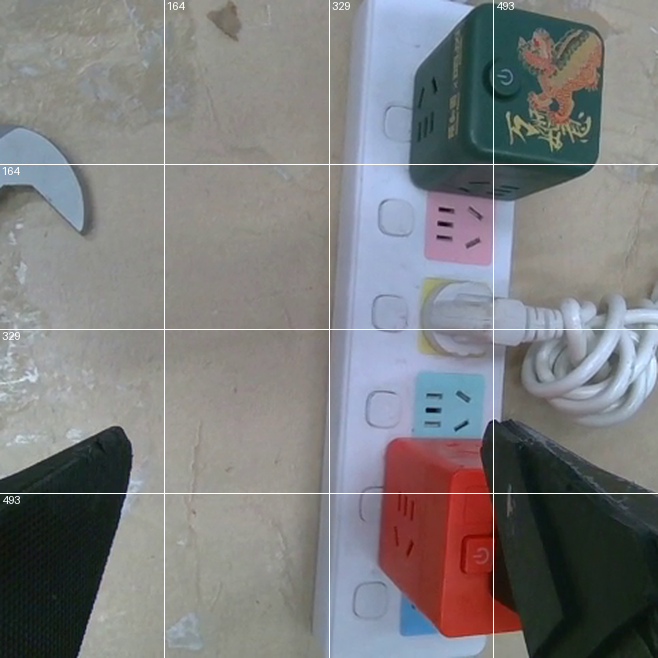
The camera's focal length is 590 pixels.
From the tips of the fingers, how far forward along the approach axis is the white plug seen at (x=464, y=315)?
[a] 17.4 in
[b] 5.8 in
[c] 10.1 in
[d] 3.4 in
[d]
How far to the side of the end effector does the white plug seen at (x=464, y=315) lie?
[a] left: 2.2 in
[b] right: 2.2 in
[b]
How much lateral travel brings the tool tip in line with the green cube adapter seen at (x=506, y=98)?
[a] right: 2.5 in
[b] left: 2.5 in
[a]
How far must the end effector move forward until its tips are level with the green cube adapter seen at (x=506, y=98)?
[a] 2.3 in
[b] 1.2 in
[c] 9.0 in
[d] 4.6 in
[d]
